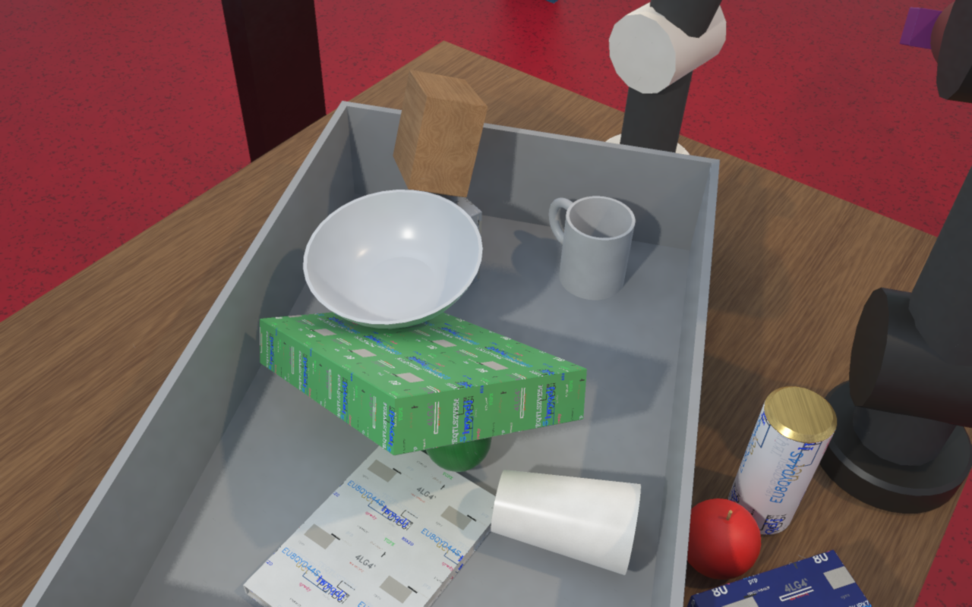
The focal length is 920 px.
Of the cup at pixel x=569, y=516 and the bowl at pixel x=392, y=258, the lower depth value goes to the cup.
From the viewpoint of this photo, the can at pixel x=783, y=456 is 68.2 centimeters away.
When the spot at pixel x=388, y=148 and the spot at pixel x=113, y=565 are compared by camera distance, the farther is the spot at pixel x=388, y=148.
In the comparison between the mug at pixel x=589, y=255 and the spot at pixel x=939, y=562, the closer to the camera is the mug at pixel x=589, y=255.
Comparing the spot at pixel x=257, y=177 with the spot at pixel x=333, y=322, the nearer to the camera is the spot at pixel x=333, y=322.
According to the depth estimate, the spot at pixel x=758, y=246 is 101.8 centimeters from the camera.
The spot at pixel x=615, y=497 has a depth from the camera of 69.2 centimeters.
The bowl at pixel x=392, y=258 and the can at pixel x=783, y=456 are 38.2 centimeters apart.
